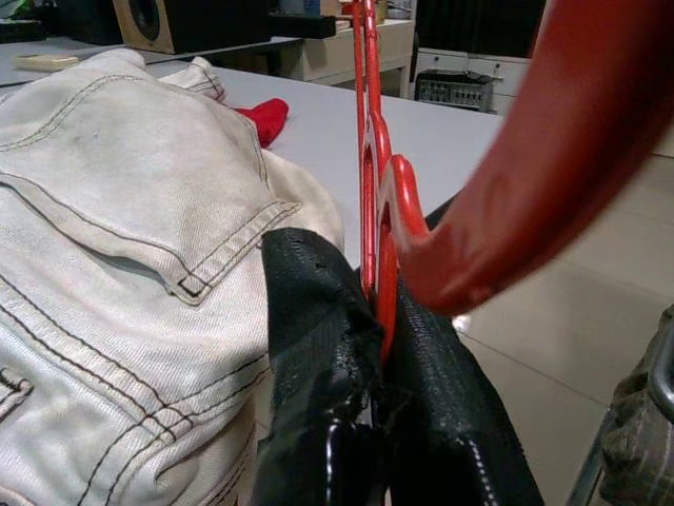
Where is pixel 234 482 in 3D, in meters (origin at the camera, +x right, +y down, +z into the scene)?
(-0.035, 0.079, 0.144)

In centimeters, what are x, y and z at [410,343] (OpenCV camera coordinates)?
(1.2, 1.5, 6.9)

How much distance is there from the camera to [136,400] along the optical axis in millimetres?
119

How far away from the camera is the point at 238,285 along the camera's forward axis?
170 millimetres

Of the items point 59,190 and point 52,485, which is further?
point 59,190

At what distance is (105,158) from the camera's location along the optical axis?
0.688 feet

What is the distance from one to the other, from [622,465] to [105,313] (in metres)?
0.60

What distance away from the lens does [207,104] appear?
0.26 m

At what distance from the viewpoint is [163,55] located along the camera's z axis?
86.7cm

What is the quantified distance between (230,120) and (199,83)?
190 millimetres

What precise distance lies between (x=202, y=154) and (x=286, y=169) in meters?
0.08

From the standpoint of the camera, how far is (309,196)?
0.27 meters

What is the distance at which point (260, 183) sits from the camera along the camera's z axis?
8.87 inches

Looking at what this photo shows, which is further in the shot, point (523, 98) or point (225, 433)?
point (225, 433)

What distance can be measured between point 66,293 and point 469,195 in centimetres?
14.8

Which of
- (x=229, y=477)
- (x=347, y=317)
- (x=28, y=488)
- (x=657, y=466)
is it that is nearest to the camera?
(x=347, y=317)

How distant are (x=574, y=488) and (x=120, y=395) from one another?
0.97m

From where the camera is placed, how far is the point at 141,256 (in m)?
0.16

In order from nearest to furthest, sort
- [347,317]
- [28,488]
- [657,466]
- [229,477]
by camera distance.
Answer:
[347,317]
[28,488]
[229,477]
[657,466]

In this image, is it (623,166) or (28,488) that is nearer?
(623,166)

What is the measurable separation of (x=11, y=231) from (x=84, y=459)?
0.10 meters

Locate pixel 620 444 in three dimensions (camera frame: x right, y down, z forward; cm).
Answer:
(34.7, 23.8, 51.9)

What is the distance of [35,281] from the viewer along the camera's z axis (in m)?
0.15
